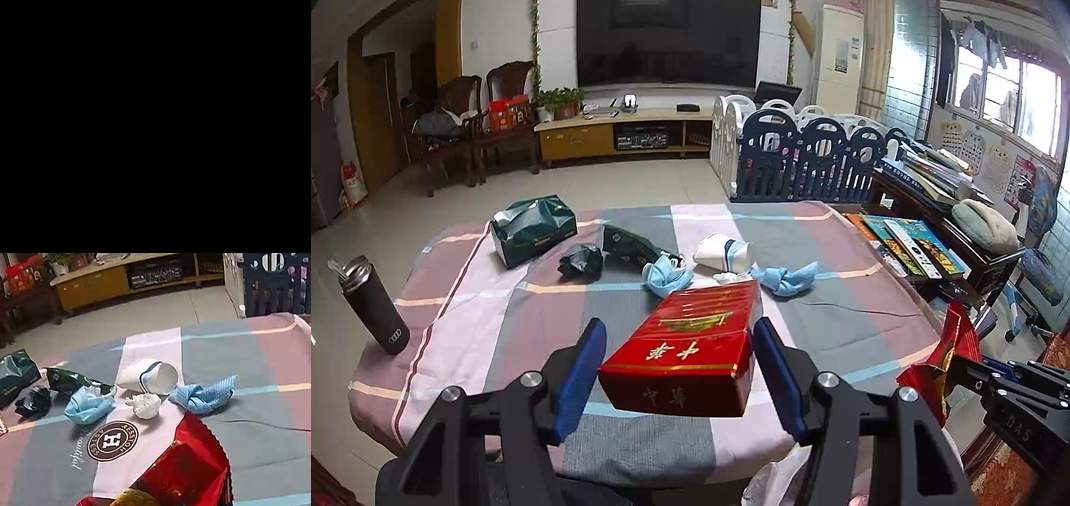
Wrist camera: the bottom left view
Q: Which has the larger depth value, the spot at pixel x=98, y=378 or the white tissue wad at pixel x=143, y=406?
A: the spot at pixel x=98, y=378
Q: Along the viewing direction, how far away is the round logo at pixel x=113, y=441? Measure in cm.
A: 41.9 centimetres
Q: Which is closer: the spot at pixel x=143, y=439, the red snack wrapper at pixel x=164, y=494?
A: the red snack wrapper at pixel x=164, y=494
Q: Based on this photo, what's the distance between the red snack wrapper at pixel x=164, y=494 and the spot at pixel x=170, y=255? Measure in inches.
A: 95.6 inches
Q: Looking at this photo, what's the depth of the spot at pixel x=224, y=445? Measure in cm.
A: 36.1 centimetres
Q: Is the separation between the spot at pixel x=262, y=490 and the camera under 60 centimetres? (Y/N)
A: Y
